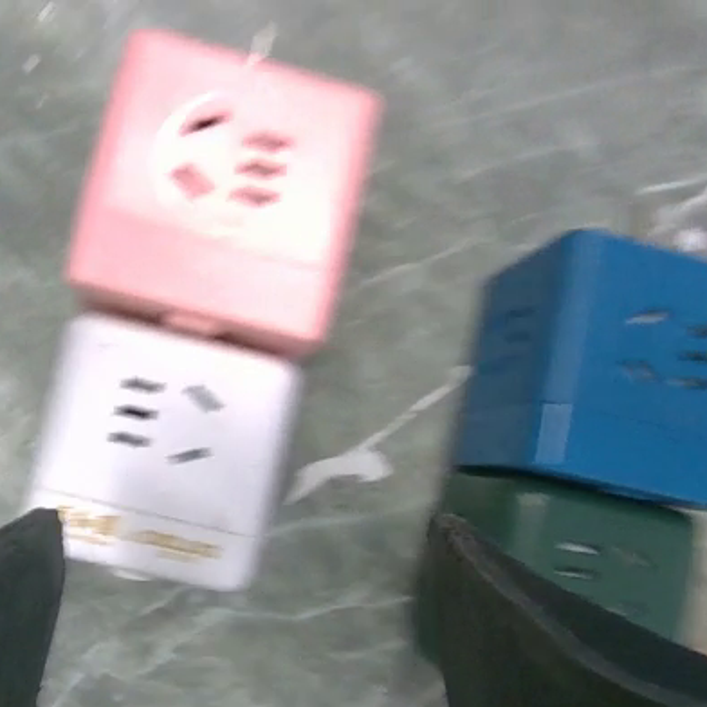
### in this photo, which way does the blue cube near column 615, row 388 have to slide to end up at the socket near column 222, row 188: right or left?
left

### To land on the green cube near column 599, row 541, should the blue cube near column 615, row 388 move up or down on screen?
down

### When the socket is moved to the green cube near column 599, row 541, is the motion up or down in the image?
down

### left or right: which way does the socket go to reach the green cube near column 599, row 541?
right

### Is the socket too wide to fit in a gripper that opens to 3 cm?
yes

